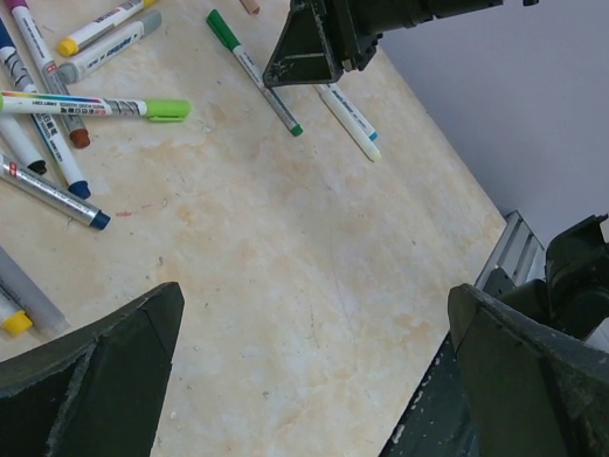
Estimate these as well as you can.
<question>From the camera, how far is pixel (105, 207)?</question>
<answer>266 mm</answer>
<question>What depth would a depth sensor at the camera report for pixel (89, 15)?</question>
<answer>334 mm</answer>
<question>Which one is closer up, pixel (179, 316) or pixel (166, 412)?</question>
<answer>pixel (179, 316)</answer>
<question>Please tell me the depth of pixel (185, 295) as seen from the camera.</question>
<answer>272 mm</answer>
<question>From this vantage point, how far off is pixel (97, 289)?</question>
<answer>239 mm</answer>
